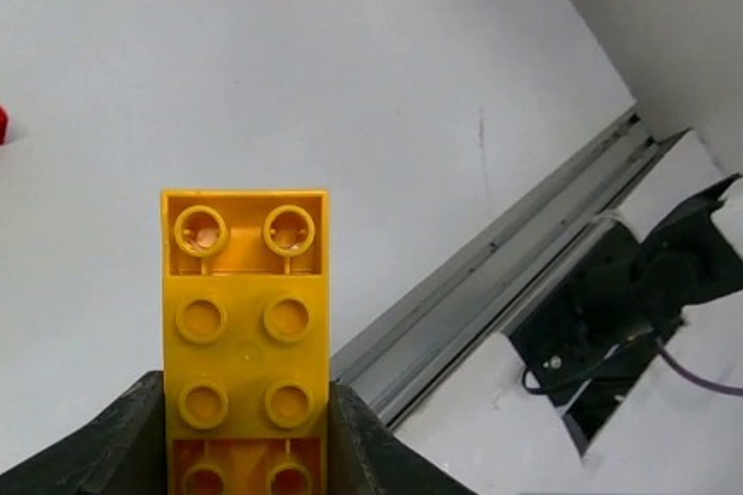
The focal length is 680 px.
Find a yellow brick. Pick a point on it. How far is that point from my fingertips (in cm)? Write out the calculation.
Where the fingertips would meet: at (248, 394), depth ≈ 14.9 cm
Yellow brick: at (247, 252), depth ≈ 13.5 cm
Forward = object depth - fingertip depth = 13.5 - 14.9 = -1.4 cm
Right of the fingertips ≈ 0.0 cm
Down from the fingertips ≈ -3.0 cm
Straight-line distance = sqrt(forward^2 + right^2 + down^2) = sqrt((-1.4)^2 + 0.0^2 + (-3.0)^2) = 3.3 cm
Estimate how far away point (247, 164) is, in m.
0.469
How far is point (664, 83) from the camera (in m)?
0.714
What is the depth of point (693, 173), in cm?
70.3
